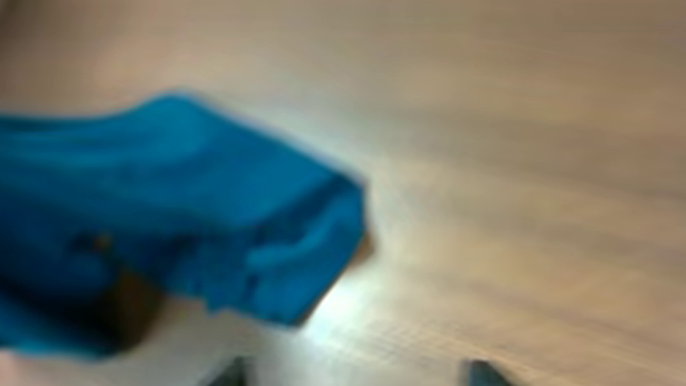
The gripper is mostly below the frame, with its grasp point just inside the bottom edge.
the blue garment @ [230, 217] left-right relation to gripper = left
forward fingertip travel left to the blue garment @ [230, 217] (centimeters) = 32.5
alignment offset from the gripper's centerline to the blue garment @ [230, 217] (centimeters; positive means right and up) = [-13.2, -12.2]
